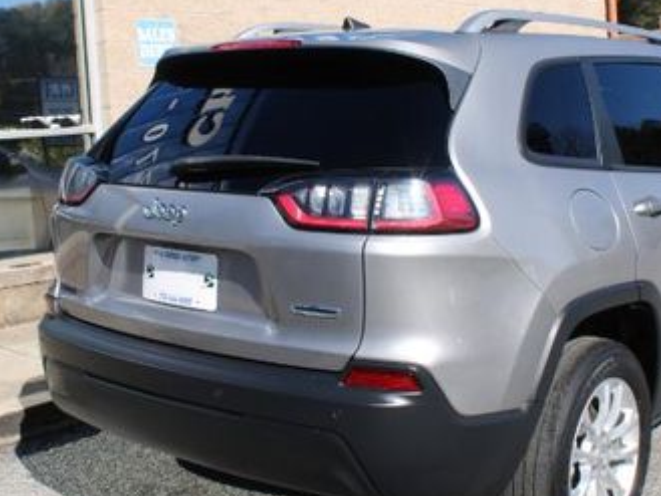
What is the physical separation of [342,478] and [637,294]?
4.19ft

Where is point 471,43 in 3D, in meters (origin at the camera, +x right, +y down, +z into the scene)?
(0.44, -0.65, 3.35)

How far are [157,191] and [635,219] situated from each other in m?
1.62

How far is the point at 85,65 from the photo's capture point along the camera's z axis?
8063 mm

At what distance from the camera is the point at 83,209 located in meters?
3.68

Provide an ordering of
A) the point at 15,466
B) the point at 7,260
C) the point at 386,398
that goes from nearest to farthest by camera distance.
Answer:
the point at 386,398 < the point at 15,466 < the point at 7,260

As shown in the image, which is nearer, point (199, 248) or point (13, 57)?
point (199, 248)

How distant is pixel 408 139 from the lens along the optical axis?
3.10m

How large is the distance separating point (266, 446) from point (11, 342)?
4.04 m

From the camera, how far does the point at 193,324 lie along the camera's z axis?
3241mm

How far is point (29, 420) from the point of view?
5.17m

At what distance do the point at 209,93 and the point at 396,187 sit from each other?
90cm

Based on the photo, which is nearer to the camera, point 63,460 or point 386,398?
point 386,398

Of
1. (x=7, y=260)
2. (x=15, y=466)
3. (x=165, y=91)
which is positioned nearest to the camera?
(x=165, y=91)

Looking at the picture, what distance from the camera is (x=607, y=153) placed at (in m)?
3.69

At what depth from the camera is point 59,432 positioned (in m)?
5.21

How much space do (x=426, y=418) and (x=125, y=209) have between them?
122cm

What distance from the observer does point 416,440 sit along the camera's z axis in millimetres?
2926

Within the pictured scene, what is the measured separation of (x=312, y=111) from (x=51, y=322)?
1271 millimetres

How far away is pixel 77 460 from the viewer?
4760 millimetres

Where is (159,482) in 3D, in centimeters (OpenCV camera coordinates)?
(-69, 95, 441)

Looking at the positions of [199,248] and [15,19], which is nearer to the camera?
[199,248]

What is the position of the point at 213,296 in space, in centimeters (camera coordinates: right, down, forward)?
(-35, 14, 321)
